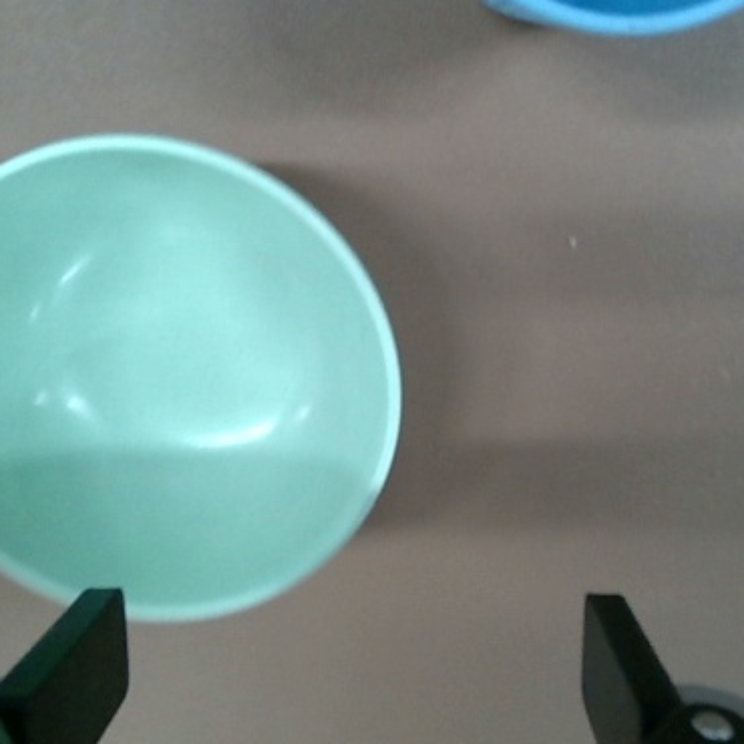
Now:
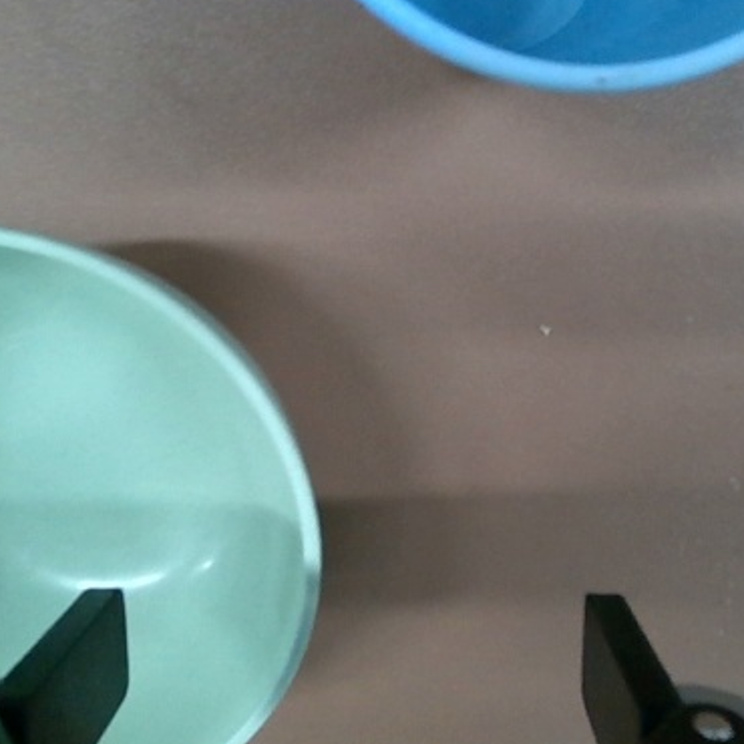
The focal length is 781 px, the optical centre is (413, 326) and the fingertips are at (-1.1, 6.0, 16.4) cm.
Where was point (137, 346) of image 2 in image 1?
[262, 244]
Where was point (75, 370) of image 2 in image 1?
[203, 262]
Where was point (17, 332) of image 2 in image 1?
[160, 228]
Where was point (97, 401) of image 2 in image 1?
[224, 289]
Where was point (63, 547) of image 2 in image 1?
[180, 409]
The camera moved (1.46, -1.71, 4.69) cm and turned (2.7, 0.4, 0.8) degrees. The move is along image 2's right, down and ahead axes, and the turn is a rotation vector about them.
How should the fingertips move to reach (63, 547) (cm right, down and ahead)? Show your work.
Same point in image 1: (180, 409)
Lens distortion: small
Without the rotation = (180, 409) rotated by (-2.7, -0.4, -0.8) degrees = (174, 450)
Shift in x = 174 - 63 = 111 px
Pixels from centre = 174 - 413 = -239 px
Depth = (focal length * move right - pixels from centre * move ahead) / shift = (781 * 1.46 - (-239) * 4.69) / 111 = (1140.26 - (-1120.91)) / 111 = 2261.17 / 111 = 20.4 cm
Right of the camera = (x - centre x) * depth / focal length = (63 - 413) * 20.4 / 781 = -9.1 cm
Down from the camera = (y - centre y) * depth / focal length = (547 - 326) * 20.4 / 781 = 5.8 cm
From the fingertips = (right, down, depth) - fingertips = (-9.1, 5.8, 20.4) - (-1.1, 6.0, 16.4) = (-8.0, -0.2, 4.0) cm
Between the fingers? no
